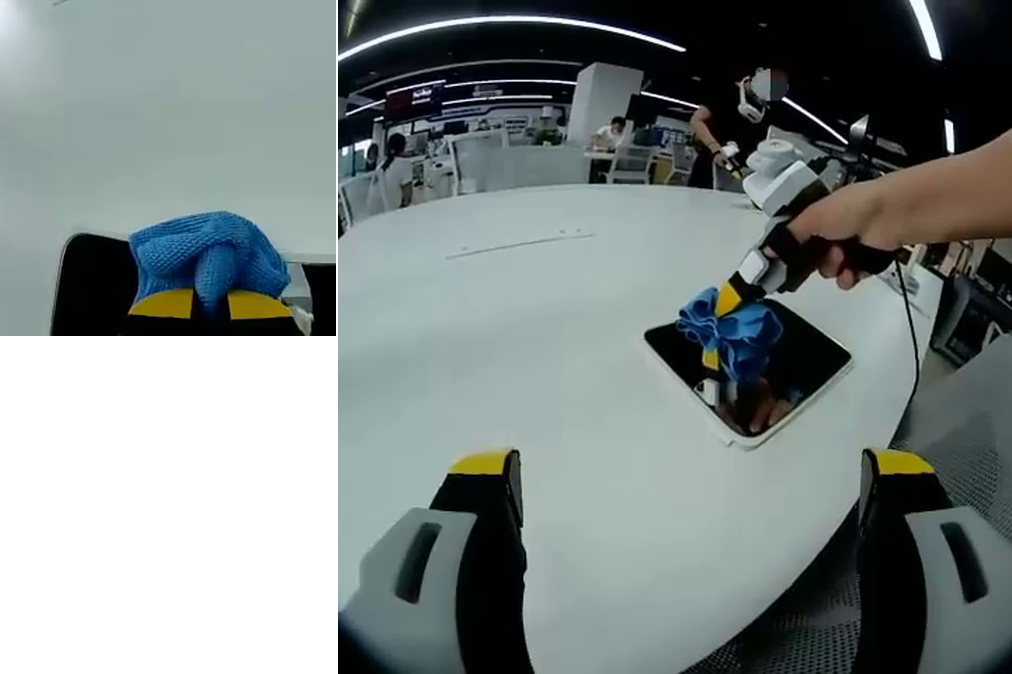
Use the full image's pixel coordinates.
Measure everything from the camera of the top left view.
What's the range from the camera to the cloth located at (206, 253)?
The estimated depth of the cloth located at (206, 253) from the camera is 4.1 inches.
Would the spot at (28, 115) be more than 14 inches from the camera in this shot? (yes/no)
No.
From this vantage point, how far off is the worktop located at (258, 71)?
The range from the camera to the worktop located at (258, 71) is 7.1 inches.
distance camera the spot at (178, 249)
Along the camera's viewing axis, the spot at (178, 249) is 4.2 inches out.
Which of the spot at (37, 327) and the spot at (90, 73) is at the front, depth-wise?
Depth-wise, of the spot at (37, 327) and the spot at (90, 73), the nearer is the spot at (37, 327).
